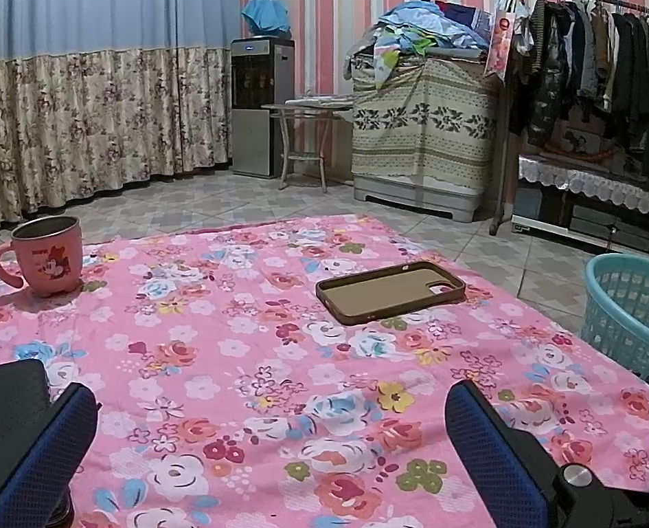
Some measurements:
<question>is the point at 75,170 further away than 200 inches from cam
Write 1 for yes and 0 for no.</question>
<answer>0</answer>
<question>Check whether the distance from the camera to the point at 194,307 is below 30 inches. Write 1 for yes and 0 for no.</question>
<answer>1</answer>
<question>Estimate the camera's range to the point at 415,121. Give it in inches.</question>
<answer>I'd say 83.4 inches.</answer>
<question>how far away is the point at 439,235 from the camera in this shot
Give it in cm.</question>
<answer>That's 200.2 centimeters.</answer>
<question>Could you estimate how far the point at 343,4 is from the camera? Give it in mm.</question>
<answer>Looks like 2511 millimeters.</answer>
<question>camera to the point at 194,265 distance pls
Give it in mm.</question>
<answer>Roughly 452 millimeters.</answer>
